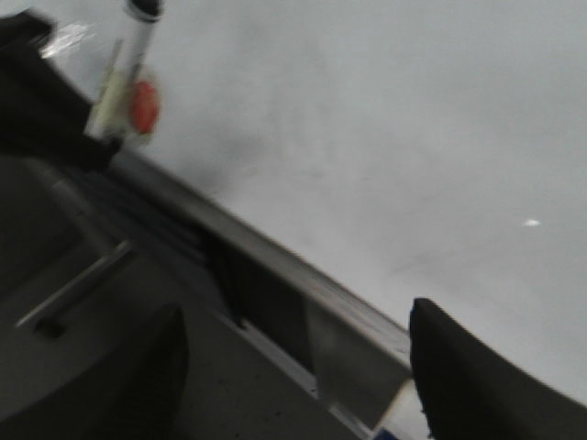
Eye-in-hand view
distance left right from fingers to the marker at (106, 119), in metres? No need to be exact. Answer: Probably 0.10m to the left.
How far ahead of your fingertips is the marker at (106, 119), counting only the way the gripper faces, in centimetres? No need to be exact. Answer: The marker at (106, 119): 15cm.
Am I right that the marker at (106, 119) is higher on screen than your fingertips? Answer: Yes.
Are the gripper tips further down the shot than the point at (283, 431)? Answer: No.
